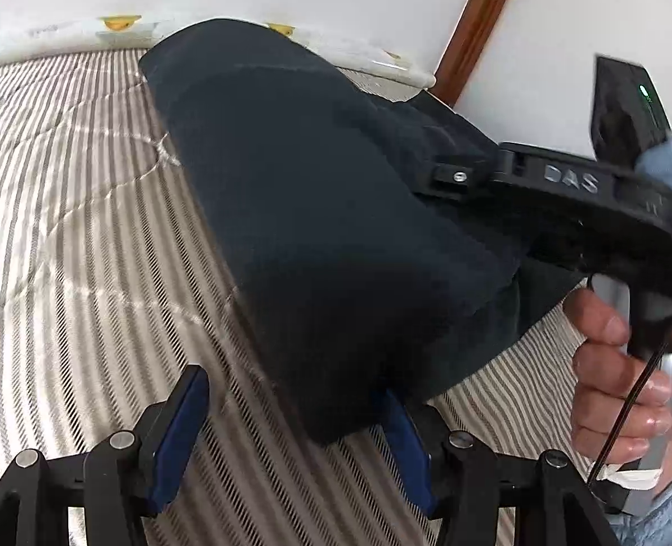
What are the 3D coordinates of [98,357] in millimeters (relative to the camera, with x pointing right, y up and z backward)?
(-97, -35, -115)

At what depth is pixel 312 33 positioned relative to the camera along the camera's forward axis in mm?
469

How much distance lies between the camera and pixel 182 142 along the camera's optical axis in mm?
171

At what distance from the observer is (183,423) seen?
0.084 meters

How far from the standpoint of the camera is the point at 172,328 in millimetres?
137

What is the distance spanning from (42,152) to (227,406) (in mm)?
217

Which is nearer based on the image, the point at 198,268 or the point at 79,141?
the point at 198,268

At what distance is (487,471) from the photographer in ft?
0.212

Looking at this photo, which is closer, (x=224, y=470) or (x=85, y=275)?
(x=224, y=470)

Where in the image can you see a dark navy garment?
(331, 209)

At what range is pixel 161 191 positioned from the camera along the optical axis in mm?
184

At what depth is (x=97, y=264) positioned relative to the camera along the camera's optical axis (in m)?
0.139

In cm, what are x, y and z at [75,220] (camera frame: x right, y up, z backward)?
(-14.0, 3.0, -14.7)

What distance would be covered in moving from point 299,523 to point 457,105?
0.834 m

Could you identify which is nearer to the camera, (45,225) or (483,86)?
(45,225)

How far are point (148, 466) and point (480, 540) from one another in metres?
0.072

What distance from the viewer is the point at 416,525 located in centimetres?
12.2

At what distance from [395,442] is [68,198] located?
207 mm
